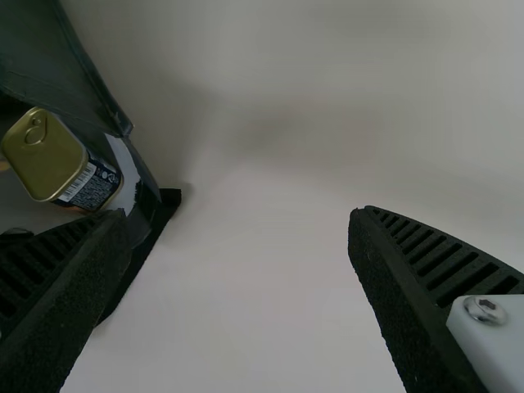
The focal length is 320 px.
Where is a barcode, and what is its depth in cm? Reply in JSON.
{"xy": [86, 175], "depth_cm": 25.4}
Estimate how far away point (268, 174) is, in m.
0.261
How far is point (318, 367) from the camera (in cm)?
21.9
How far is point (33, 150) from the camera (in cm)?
27.0
